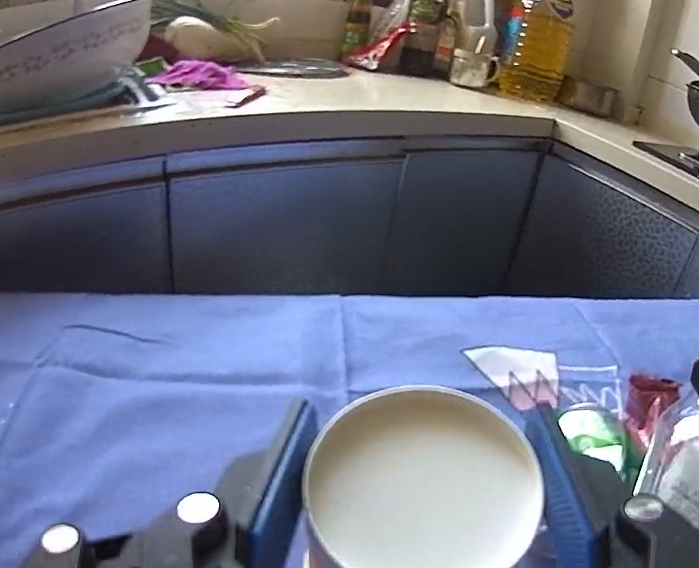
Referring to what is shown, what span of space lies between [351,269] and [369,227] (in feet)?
0.26

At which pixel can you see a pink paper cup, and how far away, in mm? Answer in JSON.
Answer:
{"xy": [416, 527], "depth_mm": 80}

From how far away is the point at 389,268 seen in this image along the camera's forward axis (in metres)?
0.89

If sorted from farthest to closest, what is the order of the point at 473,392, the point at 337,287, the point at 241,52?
1. the point at 241,52
2. the point at 337,287
3. the point at 473,392

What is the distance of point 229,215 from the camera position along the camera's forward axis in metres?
0.66

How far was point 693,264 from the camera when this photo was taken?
722 mm

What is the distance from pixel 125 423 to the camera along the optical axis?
318 millimetres

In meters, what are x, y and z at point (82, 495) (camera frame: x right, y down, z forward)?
(-0.178, 0.132, 0.262)

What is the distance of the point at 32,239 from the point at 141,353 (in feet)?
0.89

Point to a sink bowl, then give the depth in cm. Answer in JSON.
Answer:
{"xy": [55, 52], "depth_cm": 47.2}

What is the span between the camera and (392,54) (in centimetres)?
107.7

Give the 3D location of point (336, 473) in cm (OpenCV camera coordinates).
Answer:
(-0.3, 3.6, 8.9)

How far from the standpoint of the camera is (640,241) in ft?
2.67

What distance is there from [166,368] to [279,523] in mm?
325

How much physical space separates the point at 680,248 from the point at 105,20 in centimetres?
98.0

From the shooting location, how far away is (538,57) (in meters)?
1.05

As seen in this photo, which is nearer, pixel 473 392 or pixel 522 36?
pixel 473 392

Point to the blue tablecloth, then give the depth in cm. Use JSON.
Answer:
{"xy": [134, 400], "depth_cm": 33.8}

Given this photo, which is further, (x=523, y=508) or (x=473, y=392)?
(x=473, y=392)

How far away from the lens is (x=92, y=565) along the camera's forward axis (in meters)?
0.07
